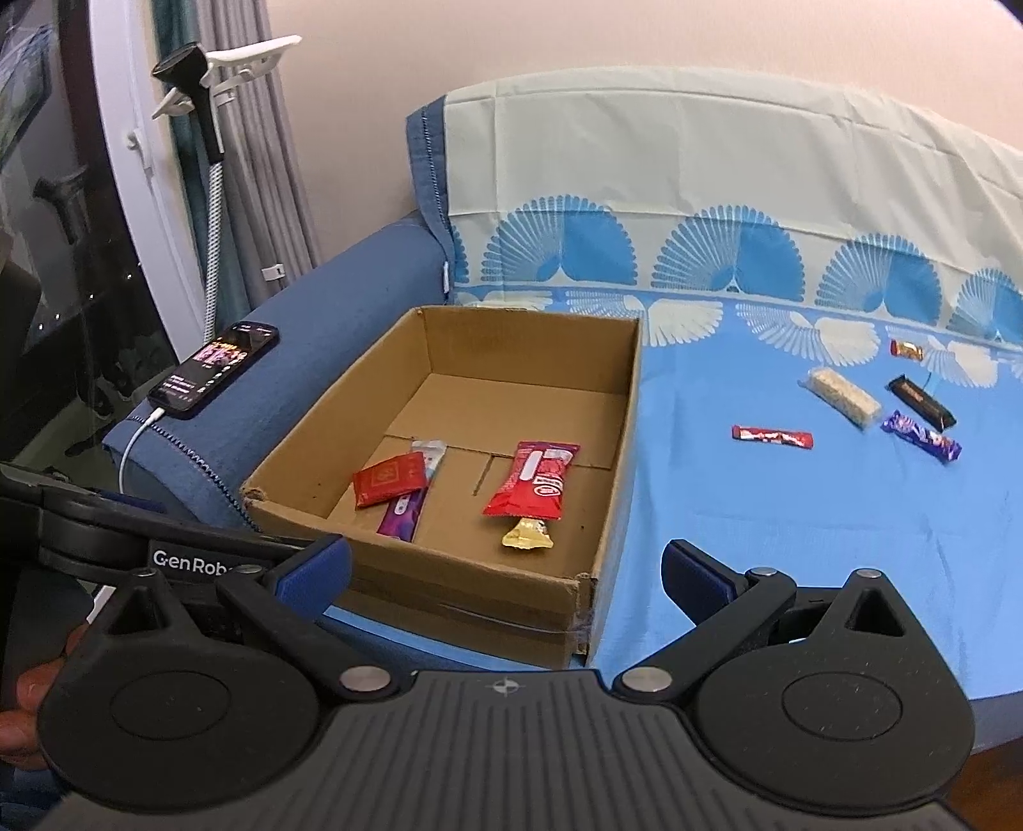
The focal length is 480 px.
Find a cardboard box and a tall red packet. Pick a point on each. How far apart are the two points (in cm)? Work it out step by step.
Cardboard box: at (484, 382), depth ≈ 61.0 cm
Tall red packet: at (385, 480), depth ≈ 45.3 cm
Gap across the image ≈ 14.1 cm
Depth gap = 61.0 - 45.3 = 15.7 cm
Total distance = √(gap across the image² + depth gap²) = √(14.1² + 15.7²) = 21.1 cm
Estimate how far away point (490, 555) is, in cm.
40.0
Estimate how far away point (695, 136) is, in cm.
62.6
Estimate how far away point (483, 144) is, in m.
0.727
